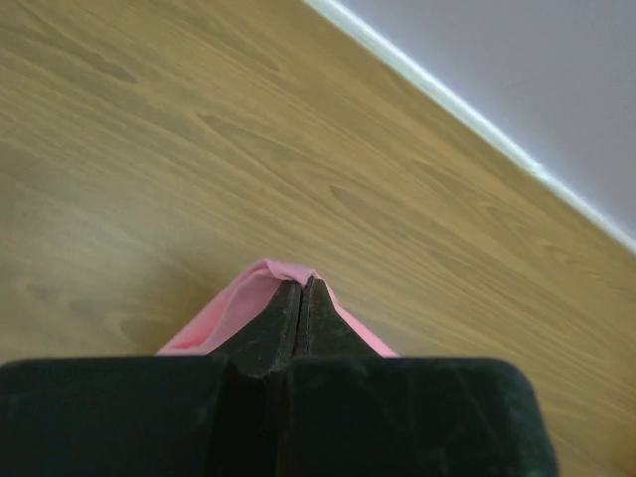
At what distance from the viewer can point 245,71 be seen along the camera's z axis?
0.322 metres

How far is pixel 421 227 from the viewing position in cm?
37.1

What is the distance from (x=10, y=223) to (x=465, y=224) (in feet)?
1.235

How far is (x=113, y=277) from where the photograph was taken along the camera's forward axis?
10.77 inches

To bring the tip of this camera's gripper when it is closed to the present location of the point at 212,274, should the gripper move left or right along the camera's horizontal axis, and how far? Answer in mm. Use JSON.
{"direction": "left", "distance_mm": 77}

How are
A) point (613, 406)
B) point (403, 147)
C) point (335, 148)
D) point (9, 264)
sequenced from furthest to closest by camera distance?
point (613, 406) → point (403, 147) → point (335, 148) → point (9, 264)

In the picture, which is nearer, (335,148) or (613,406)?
(335,148)

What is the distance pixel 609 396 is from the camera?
444mm

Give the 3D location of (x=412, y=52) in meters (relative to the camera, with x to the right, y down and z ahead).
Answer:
(0.090, -0.187, 0.377)

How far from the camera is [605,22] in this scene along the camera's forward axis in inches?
10.96

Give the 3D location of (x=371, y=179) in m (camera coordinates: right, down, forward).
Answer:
(0.046, -0.059, 0.355)

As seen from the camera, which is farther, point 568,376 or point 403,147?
point 568,376

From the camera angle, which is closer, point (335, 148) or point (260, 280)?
point (260, 280)

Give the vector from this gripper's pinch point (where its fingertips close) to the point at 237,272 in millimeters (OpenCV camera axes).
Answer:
(-60, 6, 155)

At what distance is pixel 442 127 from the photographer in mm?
391

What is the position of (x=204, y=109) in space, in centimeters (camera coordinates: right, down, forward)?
(-9.2, -10.6, 30.7)

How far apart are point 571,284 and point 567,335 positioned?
0.187 feet

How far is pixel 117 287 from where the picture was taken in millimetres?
274

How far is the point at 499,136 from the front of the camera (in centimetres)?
41.9

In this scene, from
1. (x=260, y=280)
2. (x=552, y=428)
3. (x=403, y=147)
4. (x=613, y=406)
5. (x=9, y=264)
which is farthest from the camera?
(x=613, y=406)

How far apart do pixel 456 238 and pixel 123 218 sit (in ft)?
0.972

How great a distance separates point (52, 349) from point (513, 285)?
410 mm

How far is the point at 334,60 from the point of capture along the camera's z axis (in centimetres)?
35.3

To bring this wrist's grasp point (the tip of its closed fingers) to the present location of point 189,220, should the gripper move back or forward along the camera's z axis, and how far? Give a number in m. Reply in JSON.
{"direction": "forward", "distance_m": 0.146}

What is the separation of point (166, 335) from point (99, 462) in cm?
27.6

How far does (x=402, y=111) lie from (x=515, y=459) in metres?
0.380

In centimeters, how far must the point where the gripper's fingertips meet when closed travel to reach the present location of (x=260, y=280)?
3.1
